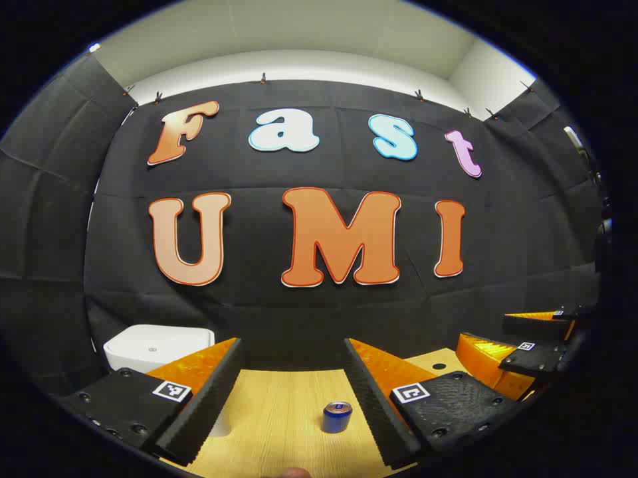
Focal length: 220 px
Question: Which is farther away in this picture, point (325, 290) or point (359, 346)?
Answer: Point (325, 290)

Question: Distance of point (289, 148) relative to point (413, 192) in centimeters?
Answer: 45.8 cm

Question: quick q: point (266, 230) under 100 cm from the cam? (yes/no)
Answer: Yes

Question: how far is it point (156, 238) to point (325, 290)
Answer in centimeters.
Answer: 60.7 cm

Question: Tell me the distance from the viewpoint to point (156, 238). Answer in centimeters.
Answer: 57.7 cm

